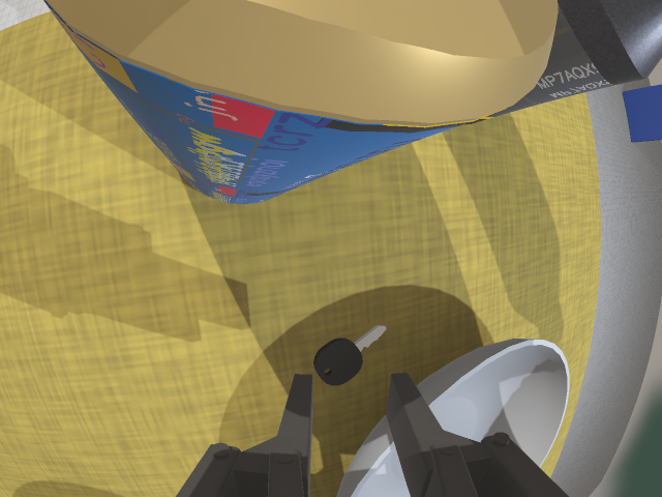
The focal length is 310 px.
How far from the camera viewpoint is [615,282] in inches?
59.09

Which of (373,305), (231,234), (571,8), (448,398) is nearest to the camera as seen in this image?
(571,8)

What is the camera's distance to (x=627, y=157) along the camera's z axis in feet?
4.948

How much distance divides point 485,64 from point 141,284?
139 mm

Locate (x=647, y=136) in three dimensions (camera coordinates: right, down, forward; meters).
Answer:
(2.396, -0.851, 1.402)

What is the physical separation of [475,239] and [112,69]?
0.190m

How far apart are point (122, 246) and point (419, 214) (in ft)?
0.474

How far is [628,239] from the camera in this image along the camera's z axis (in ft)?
5.109

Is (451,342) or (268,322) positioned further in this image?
(451,342)

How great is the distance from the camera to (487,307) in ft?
0.610

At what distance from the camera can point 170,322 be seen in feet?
0.404

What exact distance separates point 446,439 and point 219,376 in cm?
10.5

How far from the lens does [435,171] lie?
162mm

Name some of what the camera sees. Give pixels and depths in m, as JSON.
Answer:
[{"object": "bowl", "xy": [476, 409], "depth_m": 0.190}, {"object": "key", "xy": [343, 357], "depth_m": 0.149}, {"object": "can", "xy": [304, 78], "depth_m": 0.017}]

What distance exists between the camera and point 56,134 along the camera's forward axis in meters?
0.097

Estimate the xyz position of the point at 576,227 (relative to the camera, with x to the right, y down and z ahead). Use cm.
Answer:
(22.2, -1.9, 22.4)

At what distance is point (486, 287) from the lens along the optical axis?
184mm

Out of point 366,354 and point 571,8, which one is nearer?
point 571,8
